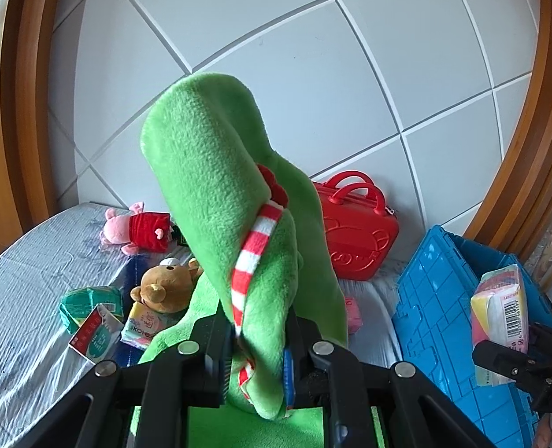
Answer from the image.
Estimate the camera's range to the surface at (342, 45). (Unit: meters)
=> approx. 0.569 m
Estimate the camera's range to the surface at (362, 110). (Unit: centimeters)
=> approx. 67.2 cm
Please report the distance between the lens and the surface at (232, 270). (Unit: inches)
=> approx. 3.5 in
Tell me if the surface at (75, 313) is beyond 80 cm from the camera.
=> no
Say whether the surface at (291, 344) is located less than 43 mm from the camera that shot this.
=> no
